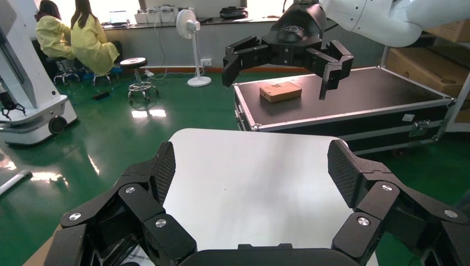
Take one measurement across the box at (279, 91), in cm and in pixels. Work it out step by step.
Real size ≈ 27.9 cm
Opposite edges: (261, 95), (300, 88)
Apparent size = √((300 - 261)² + (95 - 88)²) = 40 px
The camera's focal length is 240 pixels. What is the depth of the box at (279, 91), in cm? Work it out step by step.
Distance from the camera = focal length × real size / apparent size = 240 × 27.9 / 40 = 167.4 cm
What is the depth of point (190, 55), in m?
3.634
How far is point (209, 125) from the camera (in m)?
2.529
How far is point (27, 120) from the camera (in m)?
2.116
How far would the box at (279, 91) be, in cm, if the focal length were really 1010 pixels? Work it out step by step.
Distance from the camera = focal length × real size / apparent size = 1010 × 27.9 / 40 = 704.5 cm
